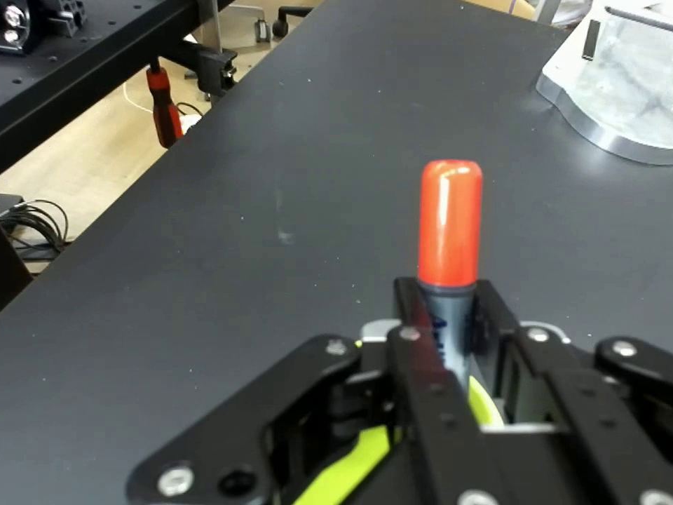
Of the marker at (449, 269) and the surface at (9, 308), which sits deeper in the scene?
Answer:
surface at (9, 308)
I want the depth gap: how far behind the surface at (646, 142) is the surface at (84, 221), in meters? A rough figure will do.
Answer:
0.88
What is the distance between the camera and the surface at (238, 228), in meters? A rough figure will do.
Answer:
0.36
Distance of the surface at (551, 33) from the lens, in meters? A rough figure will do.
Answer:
0.58
